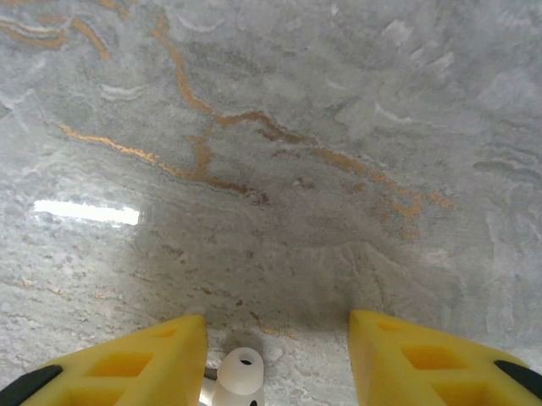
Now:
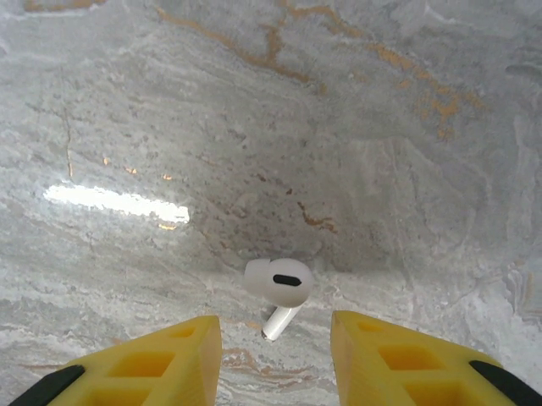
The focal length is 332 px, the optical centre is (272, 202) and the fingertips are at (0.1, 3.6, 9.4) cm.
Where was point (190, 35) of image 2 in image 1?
[104, 150]
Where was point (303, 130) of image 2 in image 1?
[248, 241]
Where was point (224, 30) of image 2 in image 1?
[143, 144]
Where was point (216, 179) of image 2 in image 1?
[155, 295]
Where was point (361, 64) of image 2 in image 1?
[306, 170]
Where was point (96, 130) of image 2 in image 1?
[9, 254]
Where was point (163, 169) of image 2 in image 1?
[94, 288]
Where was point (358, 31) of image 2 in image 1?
[300, 136]
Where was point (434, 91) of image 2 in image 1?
[394, 193]
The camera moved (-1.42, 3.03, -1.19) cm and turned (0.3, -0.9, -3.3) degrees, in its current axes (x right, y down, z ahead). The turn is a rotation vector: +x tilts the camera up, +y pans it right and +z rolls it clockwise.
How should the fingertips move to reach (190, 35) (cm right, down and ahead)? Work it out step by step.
Match in image 1: (104, 150)
Lens distortion: small
With the camera's turn undone = (104, 150) rotated by (-0.3, 0.9, 3.3) degrees = (114, 143)
Shift in y = 143 - 35 = 108 px
Pixels from centre = 143 - 202 = -59 px
Depth = (focal length · move down - pixels from centre · move ahead) / shift = (332 · 3.03 - (-59) · (-1.19)) / 108 = (1005.96 - 70.21) / 108 = 935.75 / 108 = 8.7 cm
Right of the camera = (x - centre x) · depth / focal length = (190 - 272) · 8.7 / 332 = -2.1 cm
Down from the camera = (y - centre y) · depth / focal length = (35 - 202) · 8.7 / 332 = -4.4 cm
From the fingertips = (right, down, depth) - fingertips = (-2.1, -4.4, 8.7) - (0.1, 3.6, 9.4) = (-2.2, -8.0, -0.7) cm
Between the fingers? no
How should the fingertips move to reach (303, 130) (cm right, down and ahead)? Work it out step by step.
Match in image 1: (248, 241)
Lens distortion: small
With the camera's turn undone = (248, 241) rotated by (-0.3, 0.9, 3.3) degrees = (251, 241)
Shift in y = 241 - 130 = 111 px
Pixels from centre = 241 - 202 = 39 px
Depth = (focal length · move down - pixels from centre · move ahead) / shift = (332 · 3.03 - 39 · (-1.19)) / 111 = (1005.96 - (-46.41)) / 111 = 1052.37 / 111 = 9.5 cm
Right of the camera = (x - centre x) · depth / focal length = (303 - 272) · 9.5 / 332 = 0.9 cm
Down from the camera = (y - centre y) · depth / focal length = (130 - 202) · 9.5 / 332 = -2.1 cm
From the fingertips = (right, down, depth) - fingertips = (0.9, -2.1, 9.5) - (0.1, 3.6, 9.4) = (0.8, -5.7, 0.1) cm
Between the fingers? no
